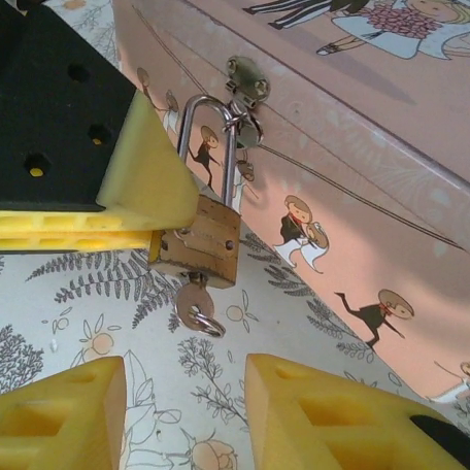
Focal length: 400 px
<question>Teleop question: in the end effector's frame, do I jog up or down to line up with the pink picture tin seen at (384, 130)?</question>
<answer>Up.</answer>
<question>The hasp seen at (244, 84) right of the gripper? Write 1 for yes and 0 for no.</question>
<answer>1</answer>
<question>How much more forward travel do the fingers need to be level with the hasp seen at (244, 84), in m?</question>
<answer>Approximately 0.085 m.</answer>
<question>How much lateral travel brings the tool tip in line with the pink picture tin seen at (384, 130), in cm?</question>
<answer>5.7 cm right.</answer>
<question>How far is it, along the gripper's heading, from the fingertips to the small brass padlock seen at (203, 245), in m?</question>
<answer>Approximately 0.042 m.</answer>
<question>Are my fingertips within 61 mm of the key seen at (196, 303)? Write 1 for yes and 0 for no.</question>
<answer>1</answer>
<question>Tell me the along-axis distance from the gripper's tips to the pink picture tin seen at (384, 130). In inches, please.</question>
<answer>Approximately 1.7 in.</answer>
